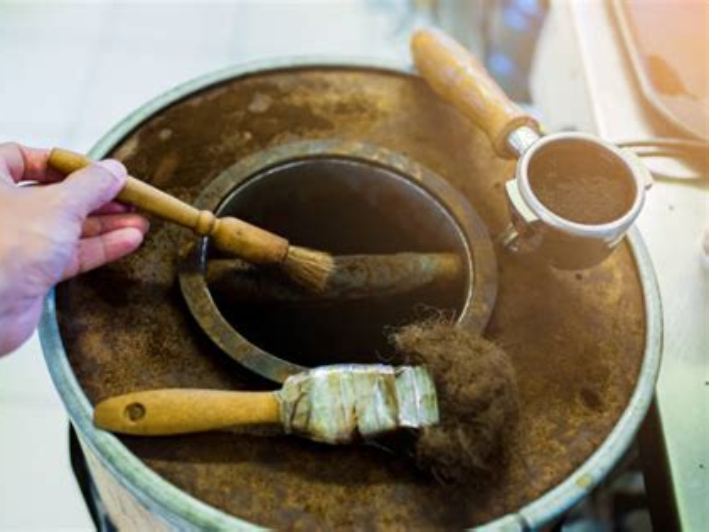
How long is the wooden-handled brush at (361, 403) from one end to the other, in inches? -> around 8.7 in
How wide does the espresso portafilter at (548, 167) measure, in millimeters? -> around 76 mm
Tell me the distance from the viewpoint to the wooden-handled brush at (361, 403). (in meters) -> around 0.587 m
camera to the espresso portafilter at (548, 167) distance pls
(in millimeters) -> around 642 mm
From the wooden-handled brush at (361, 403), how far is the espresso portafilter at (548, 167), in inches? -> around 7.0 in
